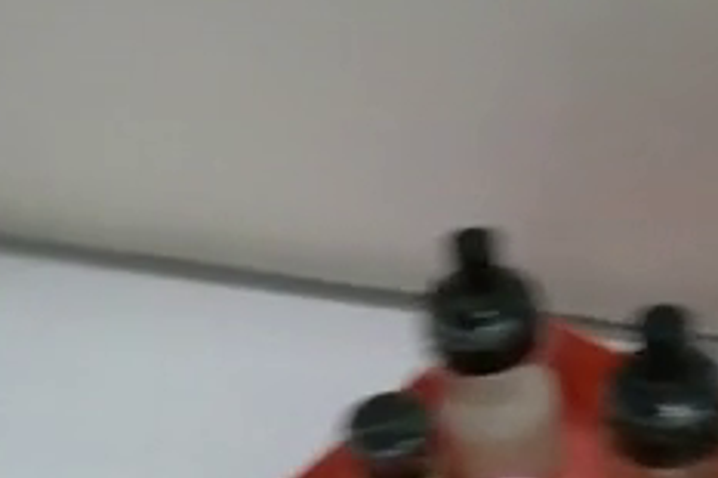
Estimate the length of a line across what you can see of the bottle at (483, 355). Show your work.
Actual span ≈ 4.4 cm
Edge pixels: (443, 361), (538, 348)
Apparent span = √((538 − 443)² + (361 − 348)²) = 96 px
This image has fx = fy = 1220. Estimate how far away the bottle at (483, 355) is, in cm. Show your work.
Distance from the camera = focal length × actual span ÷ apparent span = 1220 × 4.4 ÷ 96 = 55.9 cm
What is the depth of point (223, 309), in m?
0.764
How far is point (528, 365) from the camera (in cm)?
57.2
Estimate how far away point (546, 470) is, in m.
0.620
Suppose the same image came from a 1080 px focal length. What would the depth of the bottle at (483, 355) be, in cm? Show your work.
Distance from the camera = focal length × actual span ÷ apparent span = 1080 × 4.4 ÷ 96 = 49.5 cm
